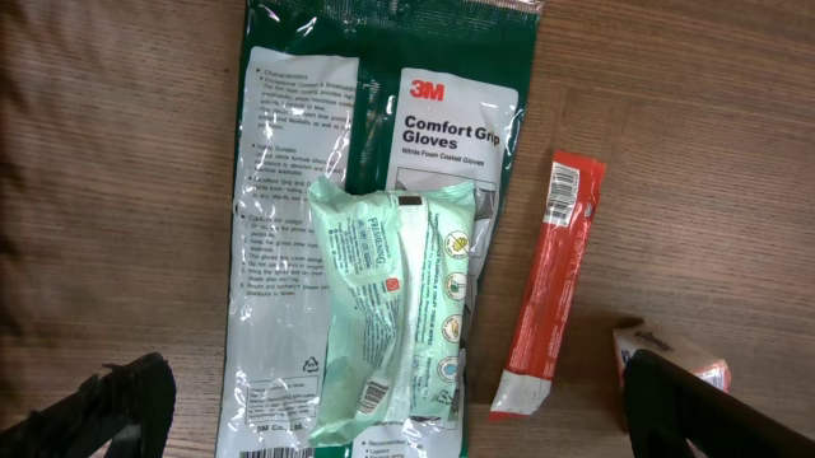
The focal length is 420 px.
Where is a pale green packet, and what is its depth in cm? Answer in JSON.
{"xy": [391, 233], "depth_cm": 18.0}
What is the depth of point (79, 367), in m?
0.210
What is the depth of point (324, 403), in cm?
19.2
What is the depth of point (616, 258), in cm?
23.8
